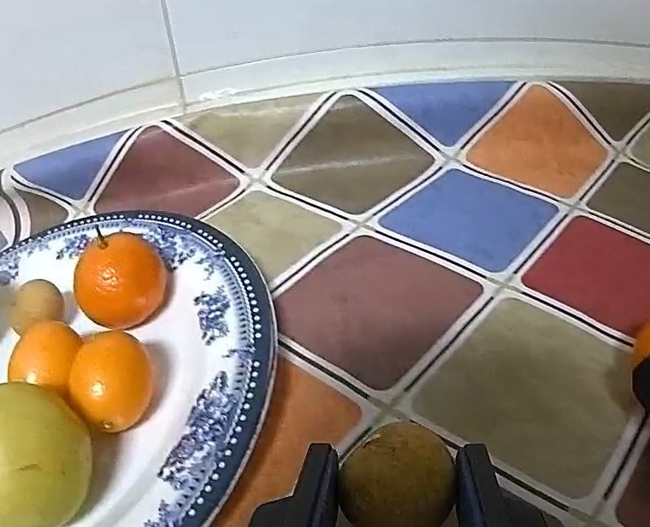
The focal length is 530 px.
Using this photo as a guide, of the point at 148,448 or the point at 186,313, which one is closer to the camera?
the point at 148,448

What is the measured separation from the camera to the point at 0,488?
0.120m

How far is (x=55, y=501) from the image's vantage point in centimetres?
12.9

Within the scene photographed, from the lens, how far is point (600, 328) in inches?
7.22

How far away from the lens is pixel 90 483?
0.513ft

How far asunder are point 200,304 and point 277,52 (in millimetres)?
160

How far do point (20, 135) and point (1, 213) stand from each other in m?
0.051

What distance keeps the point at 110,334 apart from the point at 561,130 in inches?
10.22

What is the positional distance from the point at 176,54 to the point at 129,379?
0.197m

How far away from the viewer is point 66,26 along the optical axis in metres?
0.256

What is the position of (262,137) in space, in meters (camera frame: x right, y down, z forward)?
(-0.036, -0.070, 0.284)

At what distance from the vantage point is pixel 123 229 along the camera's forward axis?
0.257 metres

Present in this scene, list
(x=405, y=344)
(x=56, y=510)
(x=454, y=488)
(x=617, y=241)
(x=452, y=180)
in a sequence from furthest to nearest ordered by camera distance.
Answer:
(x=452, y=180), (x=617, y=241), (x=405, y=344), (x=56, y=510), (x=454, y=488)

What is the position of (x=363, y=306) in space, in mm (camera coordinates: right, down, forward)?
(15, 17, 208)

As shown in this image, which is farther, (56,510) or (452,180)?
(452,180)

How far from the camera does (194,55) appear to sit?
282mm

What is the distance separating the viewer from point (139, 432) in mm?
171

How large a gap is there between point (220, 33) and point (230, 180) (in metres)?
0.086

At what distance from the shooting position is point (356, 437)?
16.3 centimetres

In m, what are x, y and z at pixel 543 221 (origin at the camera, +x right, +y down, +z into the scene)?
(0.105, -0.022, 0.240)

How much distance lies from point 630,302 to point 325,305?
5.04 inches

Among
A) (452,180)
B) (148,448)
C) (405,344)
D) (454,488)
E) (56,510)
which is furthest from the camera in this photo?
(452,180)
